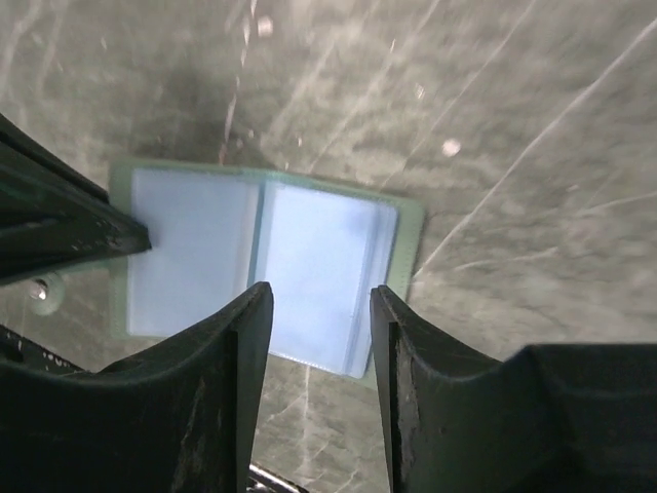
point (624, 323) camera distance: 179 millimetres
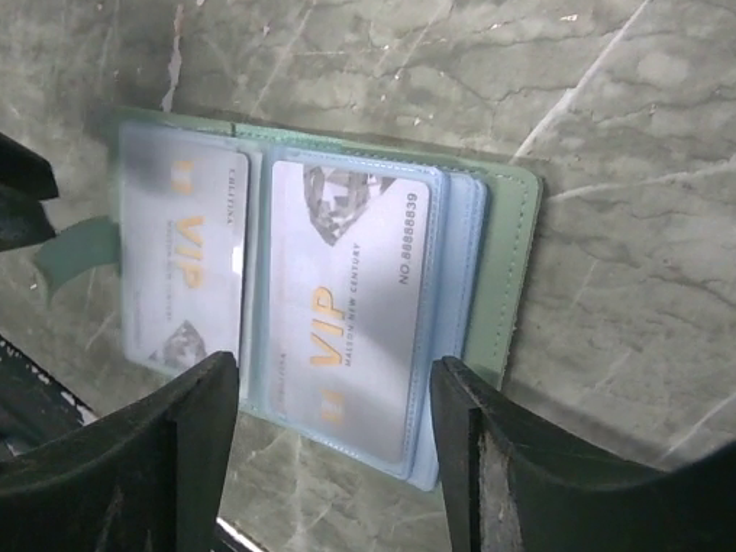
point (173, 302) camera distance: 213 millimetres
